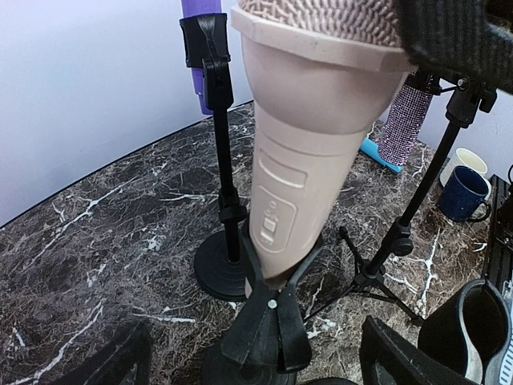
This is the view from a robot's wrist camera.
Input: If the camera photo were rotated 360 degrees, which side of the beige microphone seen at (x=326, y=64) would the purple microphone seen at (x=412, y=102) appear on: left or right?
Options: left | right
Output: right
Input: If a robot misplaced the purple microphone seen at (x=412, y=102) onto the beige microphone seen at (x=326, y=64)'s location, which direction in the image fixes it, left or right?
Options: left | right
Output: right
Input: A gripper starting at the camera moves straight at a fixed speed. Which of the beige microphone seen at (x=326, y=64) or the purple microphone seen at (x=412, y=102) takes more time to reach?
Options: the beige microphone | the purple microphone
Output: the purple microphone
